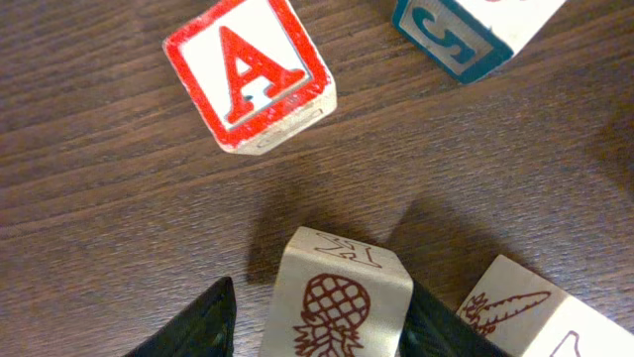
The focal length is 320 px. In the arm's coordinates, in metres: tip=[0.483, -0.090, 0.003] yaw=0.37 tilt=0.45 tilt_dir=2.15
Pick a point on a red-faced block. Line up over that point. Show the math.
Red-faced block: at (245, 59)
Where the gripper would land: (314, 293)
Error right in the image ≈ -0.013 m
Error up in the image ≈ 0.062 m
Image right, in the arm's axes = (cos(yaw), sin(yaw)) = (cos(0.37), sin(0.37)) = (0.932, 0.362)
Image up, in the arm's axes = (-sin(yaw), cos(yaw)) = (-0.362, 0.932)
Move = error right × image right + error up × image up = -0.013 × (0.932, 0.362) + 0.062 × (-0.362, 0.932) = (-0.035, 0.053) m
New position = tip + move = (0.483, -0.090) + (-0.035, 0.053) = (0.448, -0.037) m
Distance to move = √((-0.035)² + 0.053²) = 0.064 m
Lined up before moving (within 0.02 m)? 0.064 ≥ 0.02, so no
